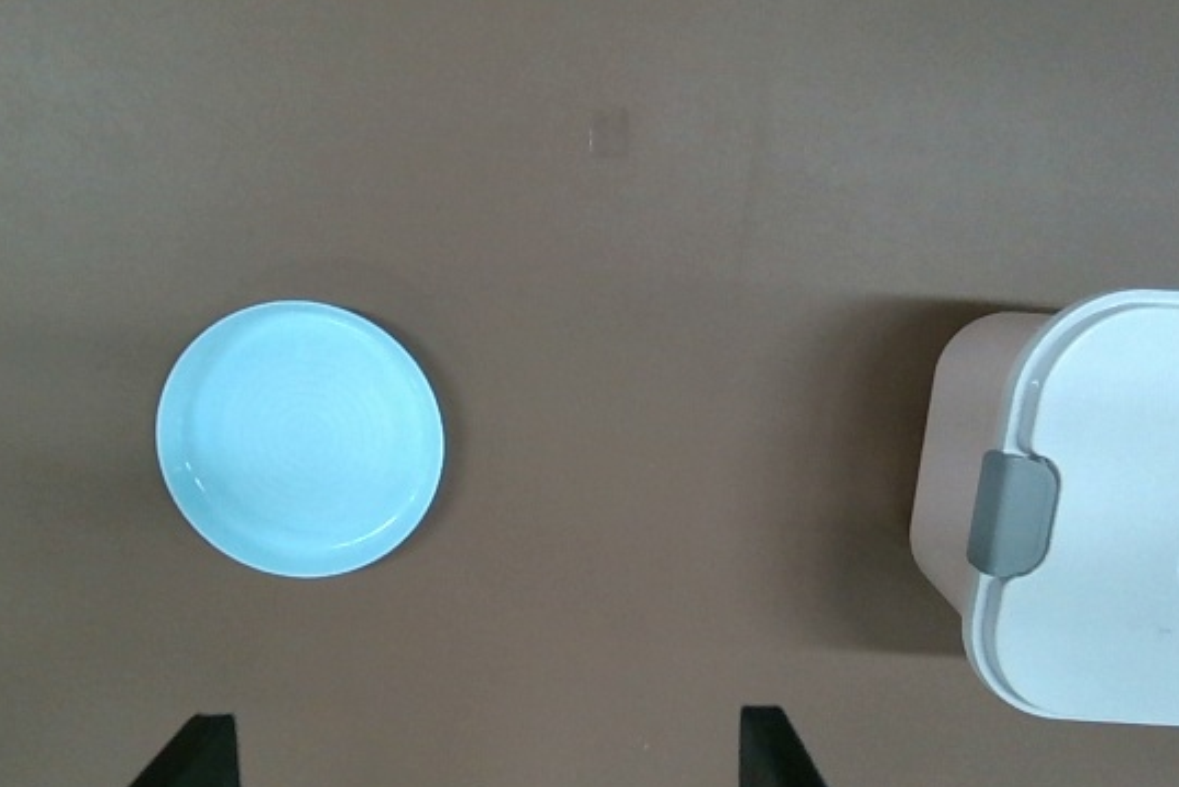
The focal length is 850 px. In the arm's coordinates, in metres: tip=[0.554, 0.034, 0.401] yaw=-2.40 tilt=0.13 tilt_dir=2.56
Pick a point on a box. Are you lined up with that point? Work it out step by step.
Box: at (1123, 527)
Spot straight below the gripper: (512, 370)
Offset right in the image ≈ 0.316 m
Offset up in the image ≈ -0.063 m
Image right, in the arm's axes = (cos(yaw), sin(yaw)) = (cos(-2.40), sin(-2.40)) = (-0.737, -0.675)
Image up, in the arm's axes = (-sin(yaw), cos(yaw)) = (0.675, -0.737)
Move = offset right × image right + offset up × image up = 0.316 × (-0.737, -0.675) + (-0.063) × (0.675, -0.737) = (-0.275, -0.167) m
Goal = tip + move = (0.554, 0.034) + (-0.275, -0.167) = (0.279, -0.133) m
Length of the move = √((-0.275)² + (-0.167)²) = 0.322 m
Lined up (within 0.02 m)? 0.322 ≥ 0.02, so no
